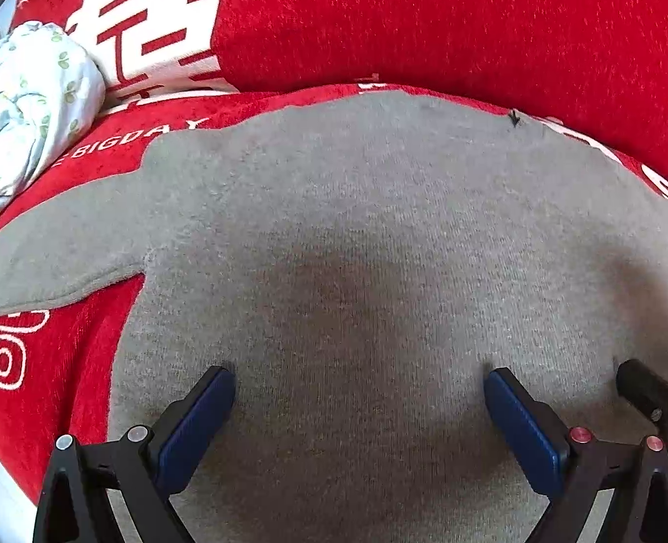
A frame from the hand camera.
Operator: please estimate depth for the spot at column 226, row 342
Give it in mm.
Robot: About 118 millimeters.
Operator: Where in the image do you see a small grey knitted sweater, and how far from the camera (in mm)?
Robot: column 366, row 222, 152 millimeters
